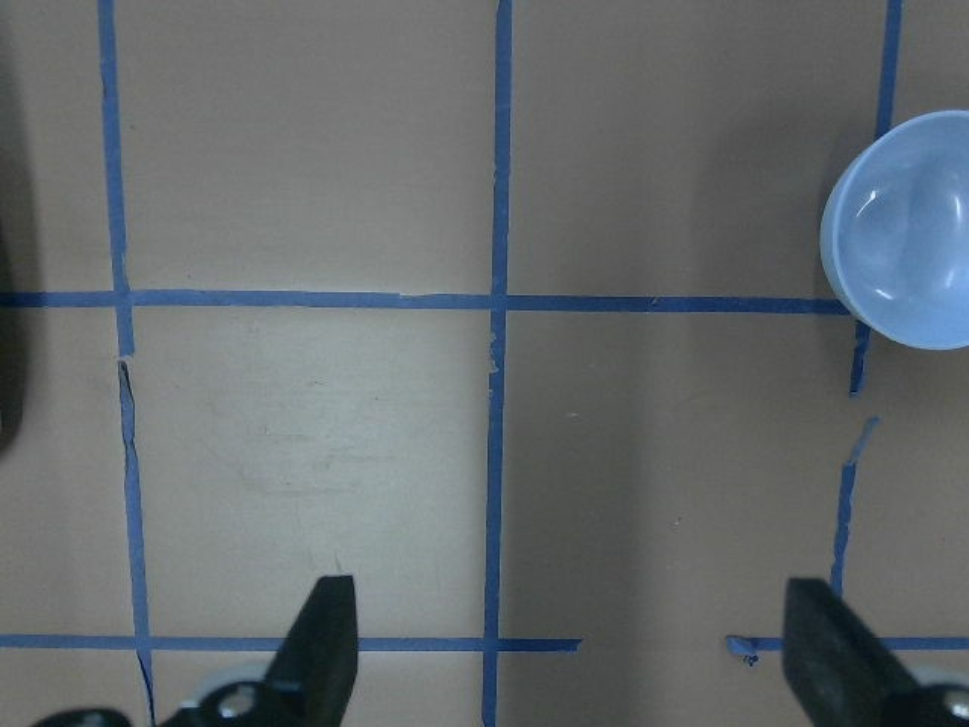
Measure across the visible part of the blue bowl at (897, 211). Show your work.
Actual span ≈ 11.9 cm
Opposite edges: (894, 129), (894, 340)
Span in pixels = 340 − 129 = 211 px
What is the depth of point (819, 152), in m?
0.444
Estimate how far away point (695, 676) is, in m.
0.501
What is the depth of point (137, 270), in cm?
45.0
